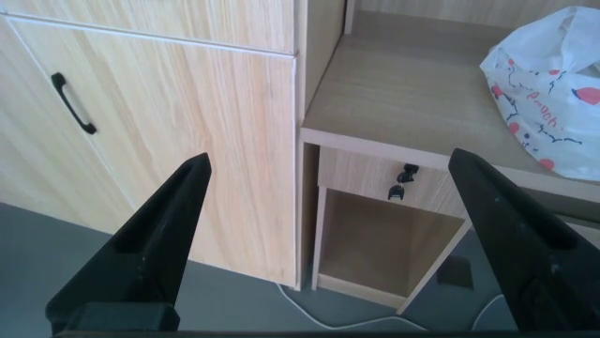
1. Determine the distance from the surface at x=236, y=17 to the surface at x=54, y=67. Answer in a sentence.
In the real scene, the surface at x=236, y=17 and the surface at x=54, y=67 are separated by 36.8 cm, point to point.
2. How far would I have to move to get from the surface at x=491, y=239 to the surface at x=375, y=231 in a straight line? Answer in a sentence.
The straight-line distance between the surface at x=491, y=239 and the surface at x=375, y=231 is 94.5 cm.
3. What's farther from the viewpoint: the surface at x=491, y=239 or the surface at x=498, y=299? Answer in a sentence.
Measured from the camera, the farther of the surface at x=491, y=239 and the surface at x=498, y=299 is the surface at x=498, y=299.
